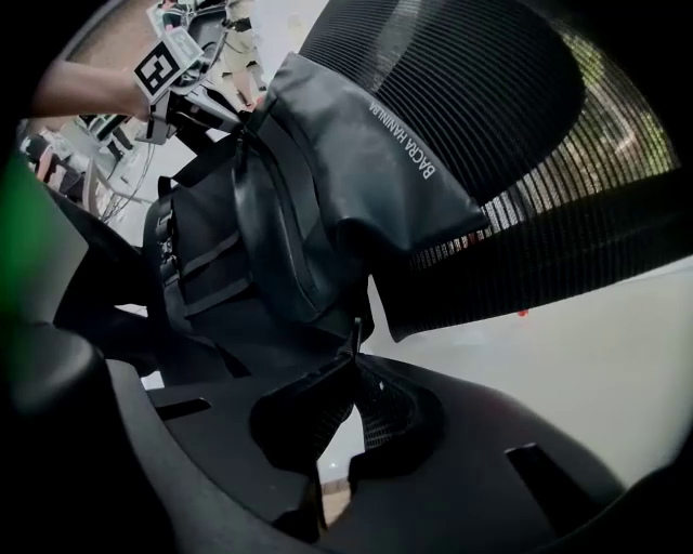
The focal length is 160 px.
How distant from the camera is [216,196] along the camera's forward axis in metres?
0.249

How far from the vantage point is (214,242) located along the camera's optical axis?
0.248 meters

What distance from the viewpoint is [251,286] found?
0.246 metres

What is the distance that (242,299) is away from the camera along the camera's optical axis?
9.48 inches

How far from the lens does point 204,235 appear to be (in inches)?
9.45

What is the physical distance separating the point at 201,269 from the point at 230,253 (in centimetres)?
6.4

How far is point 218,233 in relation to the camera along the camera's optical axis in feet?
0.819

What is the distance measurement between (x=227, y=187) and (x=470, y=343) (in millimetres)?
584

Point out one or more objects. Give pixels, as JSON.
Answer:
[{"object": "bag", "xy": [280, 205]}]

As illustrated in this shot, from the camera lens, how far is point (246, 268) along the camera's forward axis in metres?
0.253

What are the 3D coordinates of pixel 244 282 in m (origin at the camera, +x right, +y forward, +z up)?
(-0.183, 0.246, -0.011)

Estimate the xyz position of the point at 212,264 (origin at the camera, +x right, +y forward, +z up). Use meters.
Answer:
(-0.253, 0.243, 0.021)

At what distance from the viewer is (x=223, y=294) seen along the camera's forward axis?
9.32 inches
